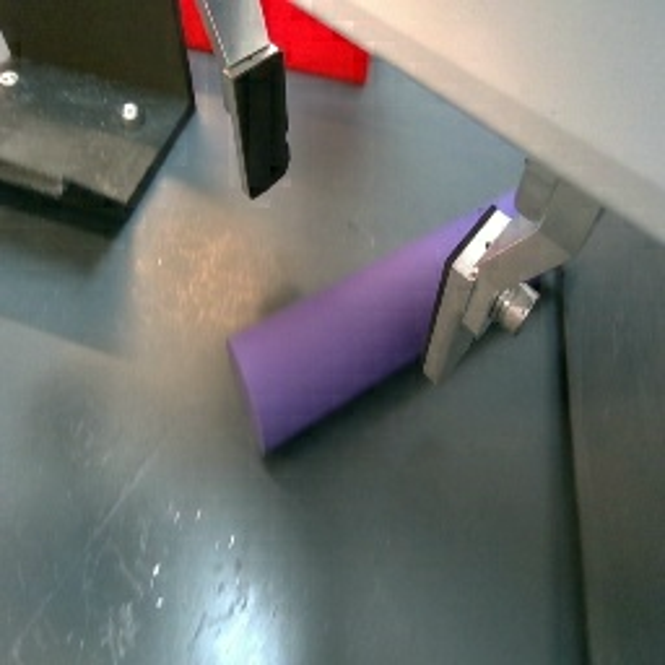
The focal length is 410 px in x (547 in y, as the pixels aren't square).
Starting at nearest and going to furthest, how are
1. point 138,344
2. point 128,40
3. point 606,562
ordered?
point 606,562
point 138,344
point 128,40

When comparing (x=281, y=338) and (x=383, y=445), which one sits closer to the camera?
(x=281, y=338)

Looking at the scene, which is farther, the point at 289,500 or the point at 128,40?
the point at 128,40

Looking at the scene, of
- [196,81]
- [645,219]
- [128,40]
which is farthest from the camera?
[196,81]

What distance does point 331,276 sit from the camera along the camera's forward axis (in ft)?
0.617

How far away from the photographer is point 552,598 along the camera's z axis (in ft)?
0.427

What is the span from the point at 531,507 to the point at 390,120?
0.590 feet

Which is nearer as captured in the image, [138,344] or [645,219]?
[645,219]

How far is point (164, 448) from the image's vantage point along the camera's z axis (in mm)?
147

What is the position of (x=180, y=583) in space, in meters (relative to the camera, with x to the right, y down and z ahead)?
(-0.046, 0.060, 0.128)

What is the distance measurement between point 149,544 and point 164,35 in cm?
19.1

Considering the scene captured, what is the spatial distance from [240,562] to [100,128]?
0.622ft

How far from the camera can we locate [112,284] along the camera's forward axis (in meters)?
0.180

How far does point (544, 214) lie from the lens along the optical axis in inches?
3.54

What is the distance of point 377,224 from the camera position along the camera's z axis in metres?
0.205

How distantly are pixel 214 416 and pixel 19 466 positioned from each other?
68 mm

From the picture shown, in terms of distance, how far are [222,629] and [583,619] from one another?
0.114m

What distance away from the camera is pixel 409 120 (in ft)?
0.811

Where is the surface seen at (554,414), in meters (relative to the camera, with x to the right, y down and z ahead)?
(0.092, 0.025, 0.161)

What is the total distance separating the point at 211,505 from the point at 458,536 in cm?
8.5

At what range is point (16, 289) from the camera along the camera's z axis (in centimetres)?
17.6

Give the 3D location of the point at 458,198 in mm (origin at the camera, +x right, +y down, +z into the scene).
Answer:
(71, -54, 217)

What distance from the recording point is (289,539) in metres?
0.135
